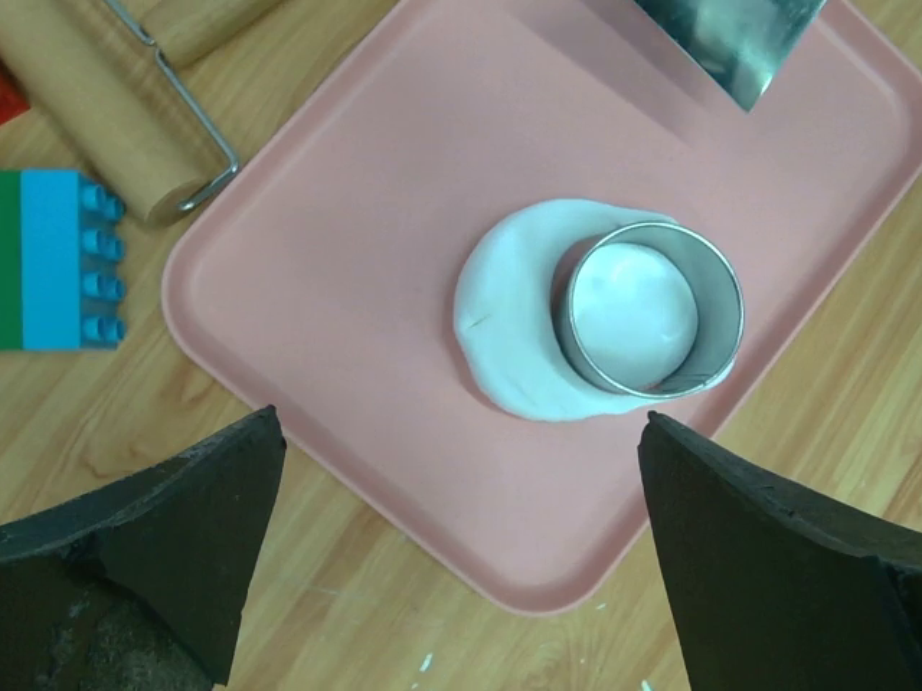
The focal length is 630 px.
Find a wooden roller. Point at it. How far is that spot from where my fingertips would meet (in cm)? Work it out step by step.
Where the fingertips would meet: at (460, 424), depth ≈ 14.9 cm
Wooden roller: at (71, 79), depth ≈ 22.1 cm
Ahead = object depth − fingertip depth = 22.1 − 14.9 = 7.2 cm
Right of the fingertips ≈ -14.1 cm
Down from the fingertips ≈ -11.5 cm
Distance = √(ahead² + right² + down²) = √(7.2² + (-14.1)² + (-11.5)²) = 19.6 cm
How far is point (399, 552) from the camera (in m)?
0.26
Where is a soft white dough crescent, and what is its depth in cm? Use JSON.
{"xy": [525, 375], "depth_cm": 25.1}
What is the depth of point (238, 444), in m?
0.12
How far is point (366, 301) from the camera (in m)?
0.26
